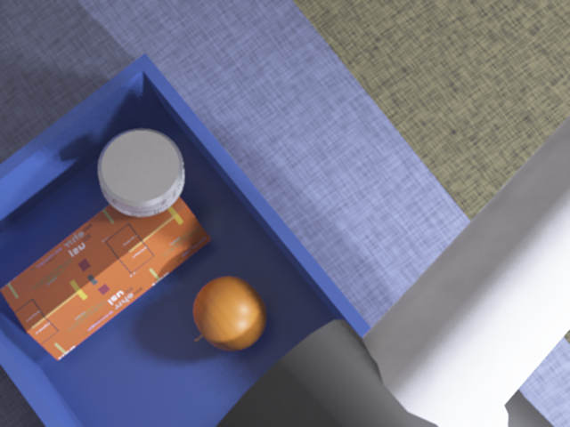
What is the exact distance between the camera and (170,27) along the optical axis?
155.2cm

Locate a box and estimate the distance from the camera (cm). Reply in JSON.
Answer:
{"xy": [100, 273], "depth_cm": 139.7}

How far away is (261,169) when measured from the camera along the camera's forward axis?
1.50 metres

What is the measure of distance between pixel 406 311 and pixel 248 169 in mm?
757

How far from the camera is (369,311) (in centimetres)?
145.2

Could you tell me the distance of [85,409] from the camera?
1454 millimetres

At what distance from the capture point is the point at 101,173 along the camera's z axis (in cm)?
138.6

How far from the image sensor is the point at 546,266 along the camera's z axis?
0.76 m

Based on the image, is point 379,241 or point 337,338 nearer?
point 337,338

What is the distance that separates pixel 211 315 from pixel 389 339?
65.5 centimetres

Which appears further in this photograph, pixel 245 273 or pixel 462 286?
pixel 245 273

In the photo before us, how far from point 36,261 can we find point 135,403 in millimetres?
178

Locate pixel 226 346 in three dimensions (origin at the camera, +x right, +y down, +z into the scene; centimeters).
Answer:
(-5.8, 13.3, 140.3)

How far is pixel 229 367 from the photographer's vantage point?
144.9cm

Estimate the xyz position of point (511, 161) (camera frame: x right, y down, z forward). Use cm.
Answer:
(36.0, -8.3, 222.3)

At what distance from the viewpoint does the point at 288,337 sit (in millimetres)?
1451

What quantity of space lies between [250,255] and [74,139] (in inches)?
8.67
